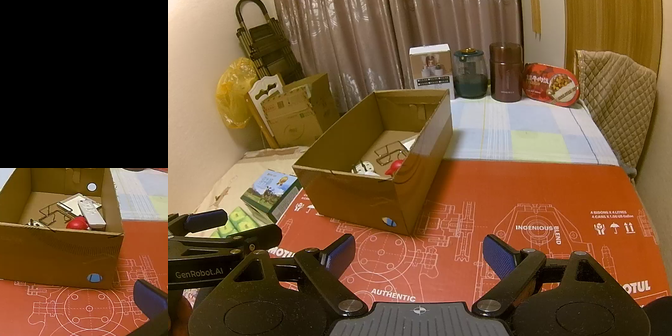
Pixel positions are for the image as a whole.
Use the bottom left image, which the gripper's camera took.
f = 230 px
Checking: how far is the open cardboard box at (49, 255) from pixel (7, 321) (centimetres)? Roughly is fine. ~13 centimetres.
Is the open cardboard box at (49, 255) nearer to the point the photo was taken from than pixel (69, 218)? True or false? True.
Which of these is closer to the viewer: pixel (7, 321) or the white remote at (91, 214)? Pixel (7, 321).
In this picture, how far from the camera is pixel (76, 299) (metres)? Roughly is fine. ~0.39 metres.
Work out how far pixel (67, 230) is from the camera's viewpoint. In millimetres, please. ~316 millimetres.
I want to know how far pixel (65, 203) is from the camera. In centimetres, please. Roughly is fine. ~60 centimetres.
